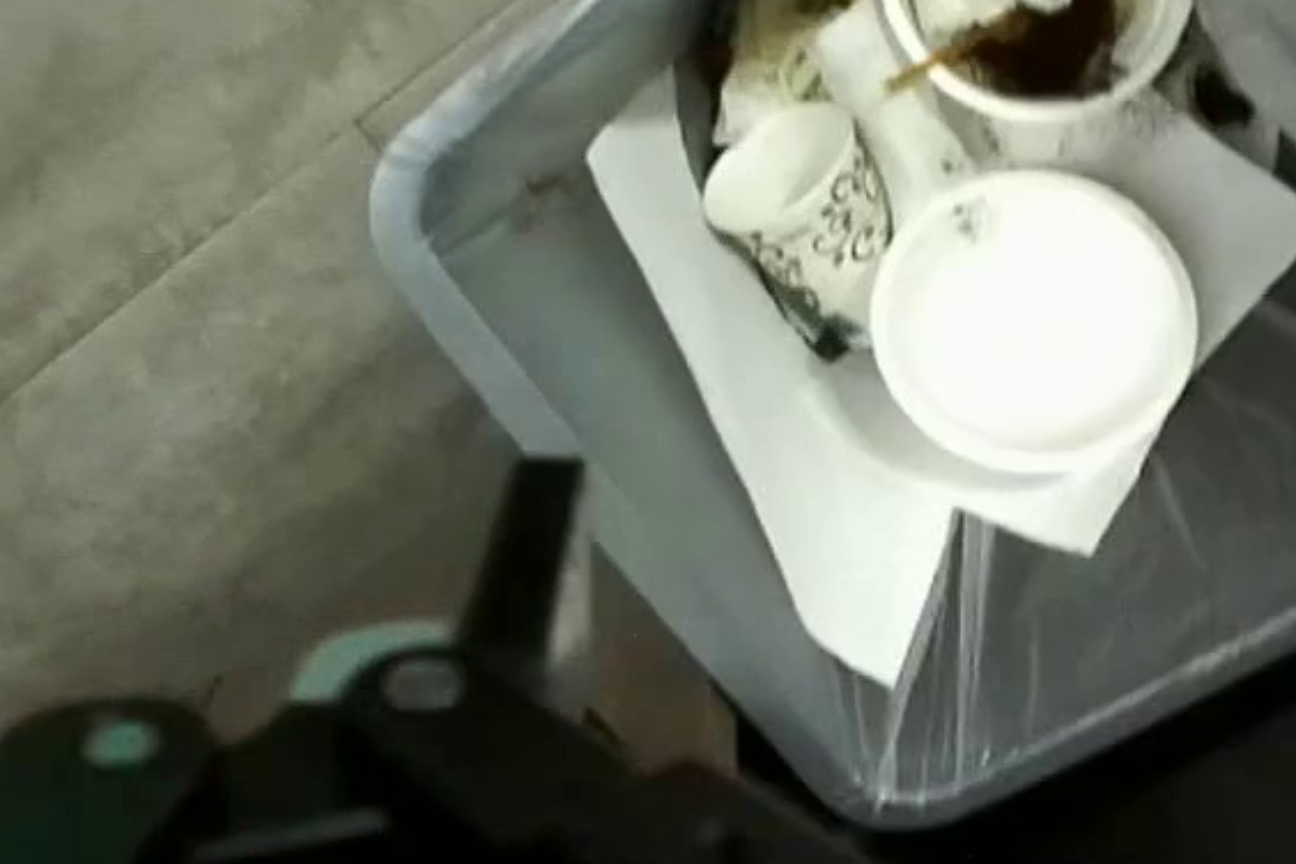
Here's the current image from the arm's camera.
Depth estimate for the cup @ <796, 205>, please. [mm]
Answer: 851 mm.
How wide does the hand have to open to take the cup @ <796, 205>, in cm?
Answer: 9.9 cm.
